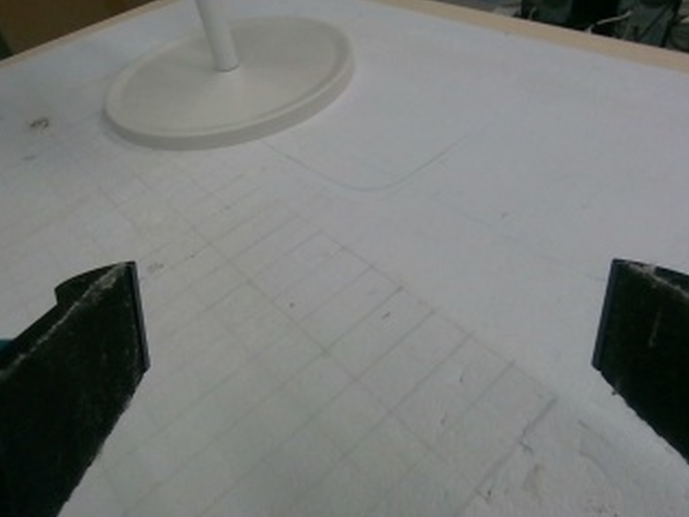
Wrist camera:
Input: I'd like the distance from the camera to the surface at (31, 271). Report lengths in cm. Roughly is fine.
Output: Approx. 26 cm.
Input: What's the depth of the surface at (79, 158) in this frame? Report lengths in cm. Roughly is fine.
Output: Approx. 34 cm.
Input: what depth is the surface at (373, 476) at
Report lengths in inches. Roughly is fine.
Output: Approx. 6 in.
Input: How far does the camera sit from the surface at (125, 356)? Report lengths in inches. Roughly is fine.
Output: Approx. 3 in.
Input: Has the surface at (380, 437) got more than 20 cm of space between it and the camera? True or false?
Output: False.
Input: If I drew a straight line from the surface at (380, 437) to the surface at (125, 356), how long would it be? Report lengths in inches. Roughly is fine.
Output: Approx. 5 in.
